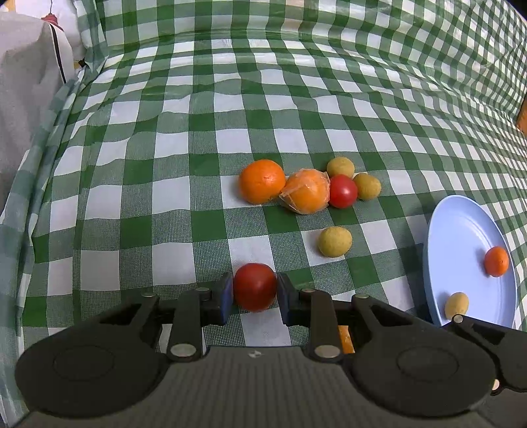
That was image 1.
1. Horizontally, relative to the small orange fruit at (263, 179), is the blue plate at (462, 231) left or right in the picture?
Right.
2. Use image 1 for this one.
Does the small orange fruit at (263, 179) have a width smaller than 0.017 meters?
No.
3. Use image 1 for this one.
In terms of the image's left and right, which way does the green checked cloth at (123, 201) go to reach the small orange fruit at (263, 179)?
Right.
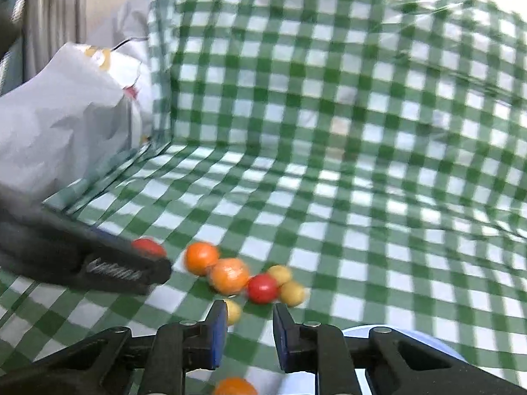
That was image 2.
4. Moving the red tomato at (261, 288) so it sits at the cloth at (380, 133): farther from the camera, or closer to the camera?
Farther.
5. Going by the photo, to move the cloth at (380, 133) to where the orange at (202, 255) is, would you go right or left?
Left.
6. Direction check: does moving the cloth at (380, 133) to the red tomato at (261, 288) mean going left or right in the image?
Left.
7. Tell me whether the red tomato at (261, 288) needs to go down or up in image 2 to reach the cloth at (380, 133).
Up.
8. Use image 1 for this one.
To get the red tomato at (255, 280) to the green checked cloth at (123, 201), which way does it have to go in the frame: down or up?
Up.
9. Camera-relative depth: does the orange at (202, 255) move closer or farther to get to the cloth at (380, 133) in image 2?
Farther.
